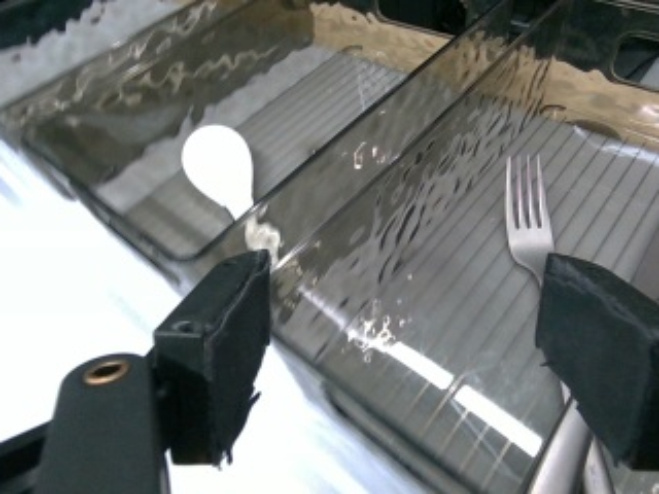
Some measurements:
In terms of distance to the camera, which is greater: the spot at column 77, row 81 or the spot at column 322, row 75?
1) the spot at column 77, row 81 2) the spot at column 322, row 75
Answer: 2)
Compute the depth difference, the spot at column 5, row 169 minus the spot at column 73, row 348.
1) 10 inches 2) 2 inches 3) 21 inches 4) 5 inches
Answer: 4)
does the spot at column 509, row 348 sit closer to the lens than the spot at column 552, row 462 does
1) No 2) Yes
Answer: 1)
